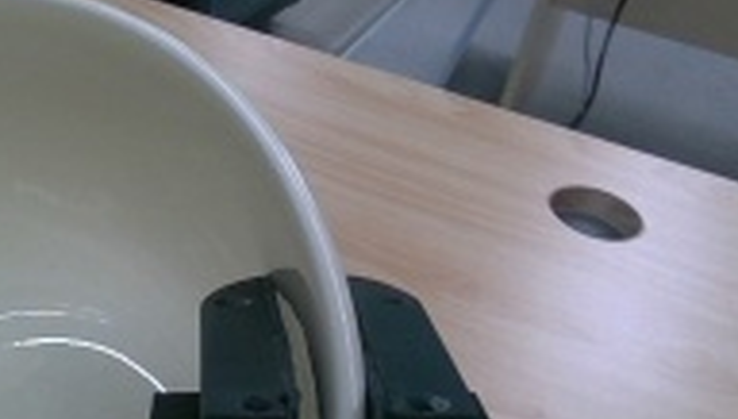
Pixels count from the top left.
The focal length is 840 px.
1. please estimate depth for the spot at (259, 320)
It's about 8.5 centimetres away.
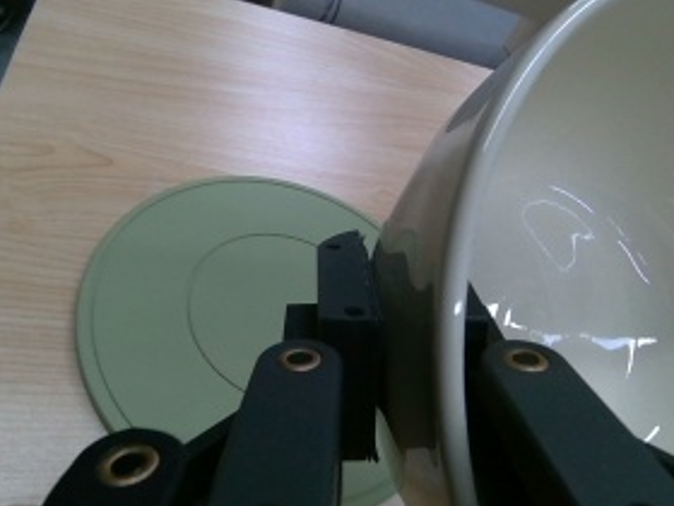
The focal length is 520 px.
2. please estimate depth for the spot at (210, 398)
It's about 18.5 centimetres away.
